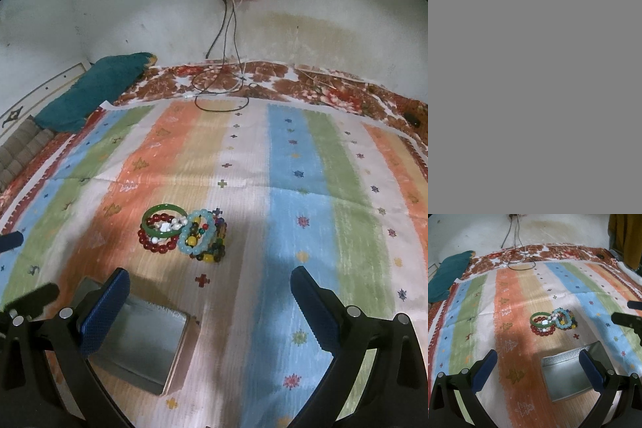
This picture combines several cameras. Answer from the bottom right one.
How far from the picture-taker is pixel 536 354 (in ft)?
0.814

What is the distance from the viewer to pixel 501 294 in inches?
16.07

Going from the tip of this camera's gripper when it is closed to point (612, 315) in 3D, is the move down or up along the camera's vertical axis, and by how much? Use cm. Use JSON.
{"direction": "up", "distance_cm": 4.6}

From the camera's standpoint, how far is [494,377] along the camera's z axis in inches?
8.01

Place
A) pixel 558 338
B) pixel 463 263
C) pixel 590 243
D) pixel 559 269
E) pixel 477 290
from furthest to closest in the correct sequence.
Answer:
pixel 590 243 → pixel 463 263 → pixel 559 269 → pixel 477 290 → pixel 558 338

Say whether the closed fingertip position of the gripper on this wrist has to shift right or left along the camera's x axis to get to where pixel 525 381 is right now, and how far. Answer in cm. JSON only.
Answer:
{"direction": "left", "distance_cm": 2.6}

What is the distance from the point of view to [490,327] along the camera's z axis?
30.1 cm

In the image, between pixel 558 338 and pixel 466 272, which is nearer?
pixel 558 338

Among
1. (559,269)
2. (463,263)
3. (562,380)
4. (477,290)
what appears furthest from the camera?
(463,263)

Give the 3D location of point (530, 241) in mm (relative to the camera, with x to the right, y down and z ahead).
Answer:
(-46, -775, 765)

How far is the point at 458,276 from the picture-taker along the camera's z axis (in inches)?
21.53

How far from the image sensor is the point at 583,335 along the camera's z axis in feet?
0.908

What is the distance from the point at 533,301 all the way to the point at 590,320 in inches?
8.52

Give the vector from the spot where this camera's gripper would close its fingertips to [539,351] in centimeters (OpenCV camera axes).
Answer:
(0.9, 4.3, 12.3)

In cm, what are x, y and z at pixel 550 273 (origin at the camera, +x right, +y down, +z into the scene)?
(8.4, -25.9, 51.0)

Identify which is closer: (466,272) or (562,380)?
(562,380)

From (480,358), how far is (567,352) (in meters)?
0.223

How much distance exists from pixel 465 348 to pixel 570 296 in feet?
1.369

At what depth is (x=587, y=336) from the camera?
0.885 feet

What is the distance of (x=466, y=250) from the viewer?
0.645 meters

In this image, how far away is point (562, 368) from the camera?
0.217 meters

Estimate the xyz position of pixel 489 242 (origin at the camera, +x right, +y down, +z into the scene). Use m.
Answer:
(-0.436, -0.743, 0.678)

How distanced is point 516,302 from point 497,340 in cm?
16.7

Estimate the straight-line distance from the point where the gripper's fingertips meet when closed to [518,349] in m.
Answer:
0.136

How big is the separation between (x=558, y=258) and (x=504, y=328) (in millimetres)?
719

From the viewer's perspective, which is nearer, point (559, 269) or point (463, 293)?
point (463, 293)

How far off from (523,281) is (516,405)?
19.08 inches
